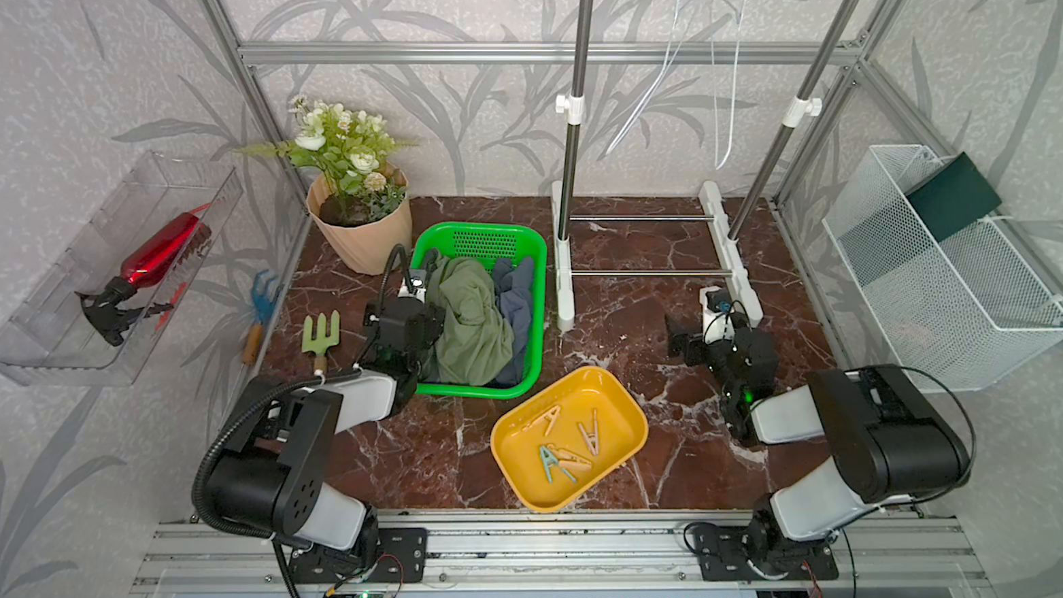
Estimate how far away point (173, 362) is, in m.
0.83
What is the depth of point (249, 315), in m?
1.04
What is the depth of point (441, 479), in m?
0.82
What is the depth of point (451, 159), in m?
1.19
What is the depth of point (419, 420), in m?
0.89
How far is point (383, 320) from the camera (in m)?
0.71
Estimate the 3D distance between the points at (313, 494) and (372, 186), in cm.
63.9
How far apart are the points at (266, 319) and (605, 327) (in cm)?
71.7
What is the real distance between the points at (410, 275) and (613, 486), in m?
0.48
